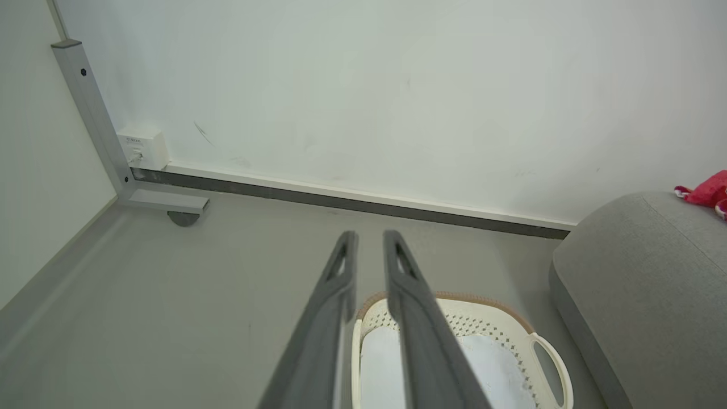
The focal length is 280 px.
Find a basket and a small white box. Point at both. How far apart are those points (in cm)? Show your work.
Basket: at (475, 314), depth: about 49.3 cm
Small white box: at (142, 140), depth: about 64.6 cm
Gap in the image plane: about 81.6 cm
Depth gap = 64.6 - 49.3 = 15.3 cm
Straight-line distance = sqrt(gap in the image plane^2 + depth gap^2) = sqrt(81.6^2 + 15.3^2) = 83.0 cm
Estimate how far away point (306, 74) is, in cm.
59.6
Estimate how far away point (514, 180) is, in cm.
76.3
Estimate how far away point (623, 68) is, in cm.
57.2
